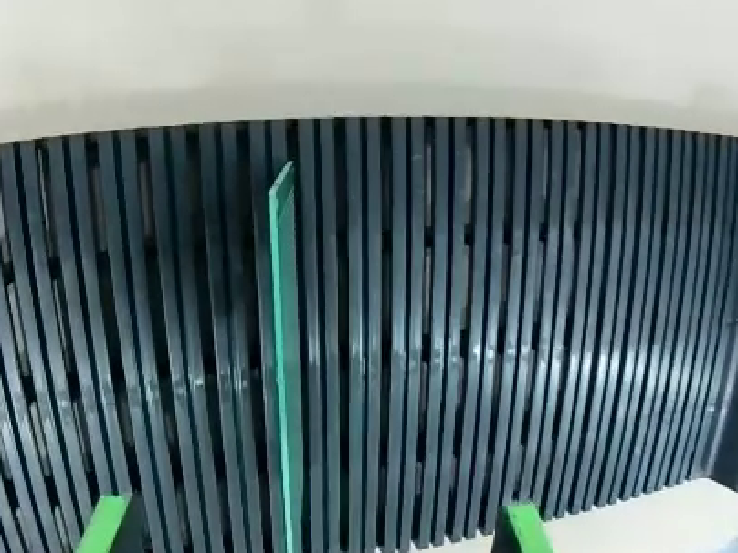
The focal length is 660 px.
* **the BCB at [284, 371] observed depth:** 22.1 cm
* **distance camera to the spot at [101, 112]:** 20.5 cm
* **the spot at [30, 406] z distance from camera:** 20.1 cm
